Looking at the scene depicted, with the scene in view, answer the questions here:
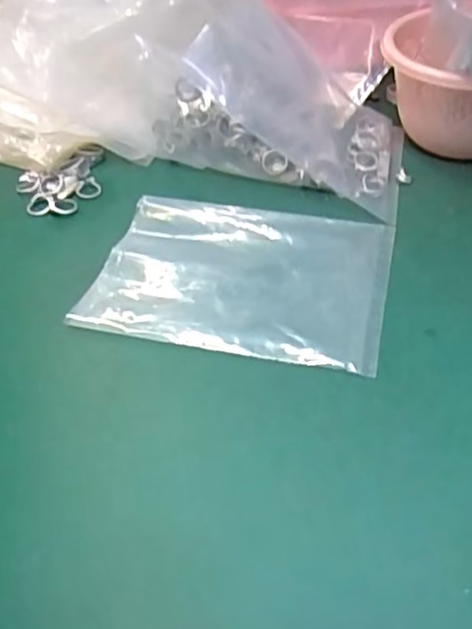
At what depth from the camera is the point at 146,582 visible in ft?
0.974

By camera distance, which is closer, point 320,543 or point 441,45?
point 320,543

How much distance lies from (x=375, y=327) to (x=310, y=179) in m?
0.162

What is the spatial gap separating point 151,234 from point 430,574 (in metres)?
0.299

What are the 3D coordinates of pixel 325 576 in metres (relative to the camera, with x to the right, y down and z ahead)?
(0.040, 0.118, 0.292)

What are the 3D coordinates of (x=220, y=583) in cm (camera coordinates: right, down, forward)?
(-0.7, 12.3, 29.6)

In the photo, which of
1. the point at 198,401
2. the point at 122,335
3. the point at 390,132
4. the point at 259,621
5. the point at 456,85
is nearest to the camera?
the point at 259,621

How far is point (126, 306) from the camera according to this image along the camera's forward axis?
41.8 cm

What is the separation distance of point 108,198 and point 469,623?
0.391 meters

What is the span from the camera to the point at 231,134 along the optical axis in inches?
21.01

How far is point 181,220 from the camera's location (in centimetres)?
48.2

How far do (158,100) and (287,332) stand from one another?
0.290 meters

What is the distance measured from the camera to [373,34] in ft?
1.838

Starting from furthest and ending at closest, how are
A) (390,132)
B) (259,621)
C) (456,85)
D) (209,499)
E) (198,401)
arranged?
1. (390,132)
2. (456,85)
3. (198,401)
4. (209,499)
5. (259,621)

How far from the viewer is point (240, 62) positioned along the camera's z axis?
0.514 m

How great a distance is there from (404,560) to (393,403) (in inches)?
3.43

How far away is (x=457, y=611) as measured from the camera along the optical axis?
0.904 feet

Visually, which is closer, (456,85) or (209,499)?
(209,499)

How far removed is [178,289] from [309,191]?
0.481 feet

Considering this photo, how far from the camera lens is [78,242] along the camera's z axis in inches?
19.08

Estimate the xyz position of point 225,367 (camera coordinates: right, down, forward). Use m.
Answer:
(-0.006, 0.031, 0.377)

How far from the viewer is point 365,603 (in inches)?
11.08

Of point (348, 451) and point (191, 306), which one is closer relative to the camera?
point (348, 451)
